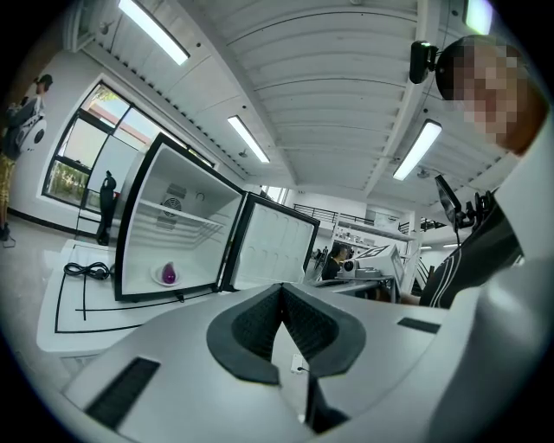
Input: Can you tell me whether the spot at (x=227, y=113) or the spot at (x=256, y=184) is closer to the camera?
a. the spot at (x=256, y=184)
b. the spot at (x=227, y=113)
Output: b
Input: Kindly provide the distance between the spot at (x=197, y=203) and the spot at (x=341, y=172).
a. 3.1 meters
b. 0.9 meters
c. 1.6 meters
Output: a
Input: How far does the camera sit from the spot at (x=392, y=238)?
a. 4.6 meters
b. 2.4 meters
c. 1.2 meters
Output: b
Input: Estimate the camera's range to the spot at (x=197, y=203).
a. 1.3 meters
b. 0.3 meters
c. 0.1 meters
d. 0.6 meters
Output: d
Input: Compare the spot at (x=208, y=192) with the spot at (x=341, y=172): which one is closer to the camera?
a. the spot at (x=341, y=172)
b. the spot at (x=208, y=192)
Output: b
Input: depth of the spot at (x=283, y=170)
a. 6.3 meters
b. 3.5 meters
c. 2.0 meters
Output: b
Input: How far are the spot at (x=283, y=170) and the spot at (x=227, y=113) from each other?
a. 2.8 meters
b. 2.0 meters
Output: b
